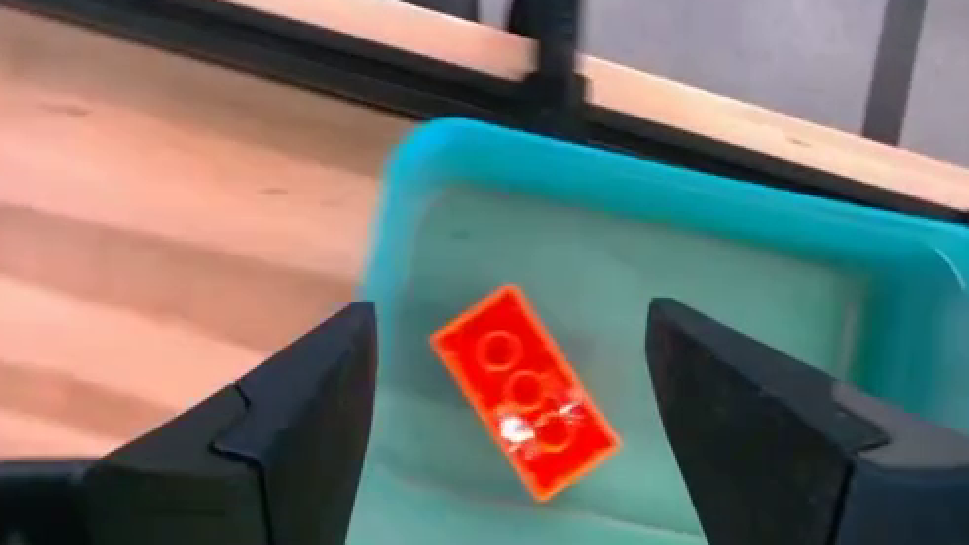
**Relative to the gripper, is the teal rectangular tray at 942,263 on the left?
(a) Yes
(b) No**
(b) No

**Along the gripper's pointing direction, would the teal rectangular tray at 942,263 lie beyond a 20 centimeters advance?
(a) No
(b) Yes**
(a) No

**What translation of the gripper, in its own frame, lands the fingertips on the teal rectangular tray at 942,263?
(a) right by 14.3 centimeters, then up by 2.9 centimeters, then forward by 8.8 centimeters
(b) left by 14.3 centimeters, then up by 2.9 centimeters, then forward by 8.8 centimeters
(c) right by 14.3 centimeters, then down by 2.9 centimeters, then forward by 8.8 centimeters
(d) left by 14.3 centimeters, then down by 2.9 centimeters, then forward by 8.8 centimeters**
(c) right by 14.3 centimeters, then down by 2.9 centimeters, then forward by 8.8 centimeters

